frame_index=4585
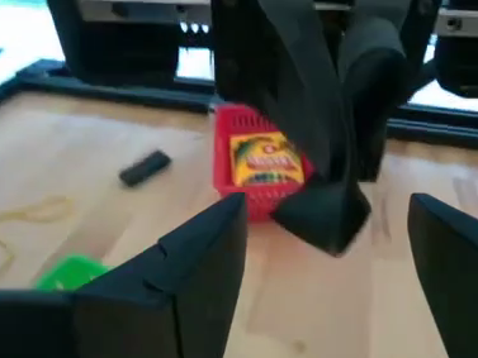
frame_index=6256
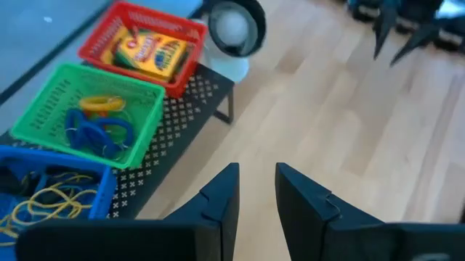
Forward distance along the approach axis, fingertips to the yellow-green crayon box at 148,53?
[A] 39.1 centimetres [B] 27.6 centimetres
B
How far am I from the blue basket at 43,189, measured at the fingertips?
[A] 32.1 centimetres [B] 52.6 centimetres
A
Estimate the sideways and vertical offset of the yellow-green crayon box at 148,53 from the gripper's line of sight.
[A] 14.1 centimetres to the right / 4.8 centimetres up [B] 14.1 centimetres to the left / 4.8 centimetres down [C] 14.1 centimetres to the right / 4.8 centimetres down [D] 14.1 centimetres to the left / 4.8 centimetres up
D
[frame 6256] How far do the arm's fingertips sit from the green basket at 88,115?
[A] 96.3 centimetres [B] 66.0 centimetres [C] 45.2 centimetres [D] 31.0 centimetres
D
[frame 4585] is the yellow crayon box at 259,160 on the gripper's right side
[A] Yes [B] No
B
